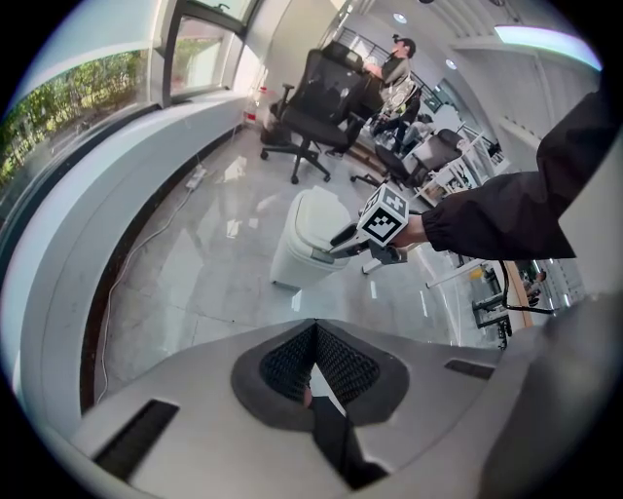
distance camera to the bin at pixel x=307, y=240 (centimetres): 37
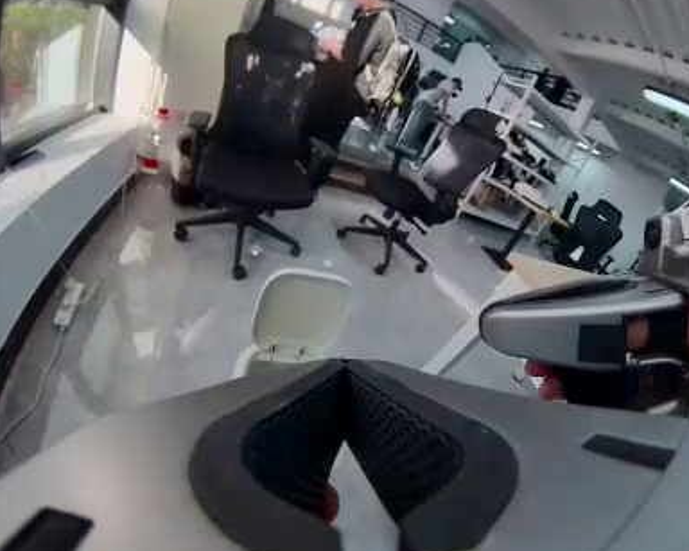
distance camera to the point at x=487, y=370 (centimetres): 136
